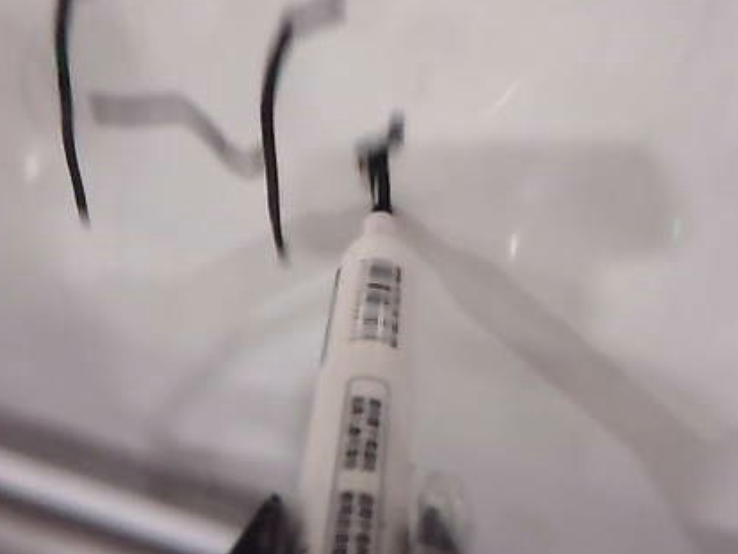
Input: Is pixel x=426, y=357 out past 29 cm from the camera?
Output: No.
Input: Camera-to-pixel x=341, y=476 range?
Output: Roughly 10.6 cm.
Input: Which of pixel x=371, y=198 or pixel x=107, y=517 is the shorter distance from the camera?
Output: Pixel x=371, y=198.
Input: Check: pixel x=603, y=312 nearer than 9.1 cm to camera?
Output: No.
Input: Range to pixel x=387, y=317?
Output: Roughly 13.8 cm.
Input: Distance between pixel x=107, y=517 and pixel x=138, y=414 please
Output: Roughly 4.5 cm.
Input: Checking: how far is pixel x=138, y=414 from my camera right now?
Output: Roughly 24.3 cm.
